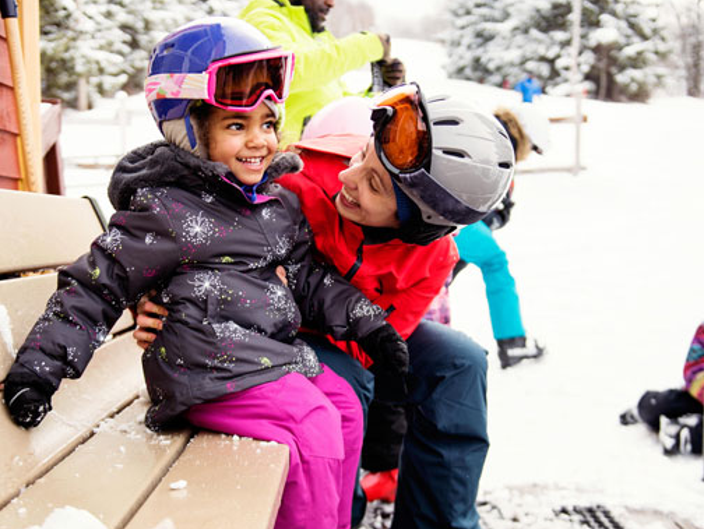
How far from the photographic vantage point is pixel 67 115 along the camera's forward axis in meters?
21.7

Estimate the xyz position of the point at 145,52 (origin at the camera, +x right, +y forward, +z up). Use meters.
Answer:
(-7.62, 27.05, 7.84)

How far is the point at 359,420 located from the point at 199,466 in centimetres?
63

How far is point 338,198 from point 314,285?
27 centimetres

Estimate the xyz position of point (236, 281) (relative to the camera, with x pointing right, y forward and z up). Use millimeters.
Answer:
(-301, 1907, -44)

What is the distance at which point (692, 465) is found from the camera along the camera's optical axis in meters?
3.32

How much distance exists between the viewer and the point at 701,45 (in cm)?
3289

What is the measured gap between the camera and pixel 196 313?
72.6 inches

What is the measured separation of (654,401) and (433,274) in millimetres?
1976

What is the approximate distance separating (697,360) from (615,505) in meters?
1.06

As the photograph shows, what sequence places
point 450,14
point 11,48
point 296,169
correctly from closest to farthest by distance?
point 296,169 → point 11,48 → point 450,14

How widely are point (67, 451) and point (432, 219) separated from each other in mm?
1082

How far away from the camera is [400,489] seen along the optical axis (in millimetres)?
2396

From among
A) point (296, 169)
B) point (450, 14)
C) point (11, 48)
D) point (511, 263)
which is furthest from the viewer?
point (450, 14)

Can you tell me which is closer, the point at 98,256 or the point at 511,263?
the point at 98,256

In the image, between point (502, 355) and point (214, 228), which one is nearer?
point (214, 228)

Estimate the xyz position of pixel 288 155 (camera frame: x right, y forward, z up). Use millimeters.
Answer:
(-185, 2127, 316)

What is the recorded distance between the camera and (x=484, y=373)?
2.37 metres

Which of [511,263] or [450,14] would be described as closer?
[511,263]

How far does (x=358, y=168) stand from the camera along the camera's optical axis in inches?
80.9

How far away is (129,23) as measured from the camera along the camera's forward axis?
26.0 metres

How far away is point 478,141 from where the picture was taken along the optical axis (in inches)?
74.6

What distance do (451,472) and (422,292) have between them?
565 mm
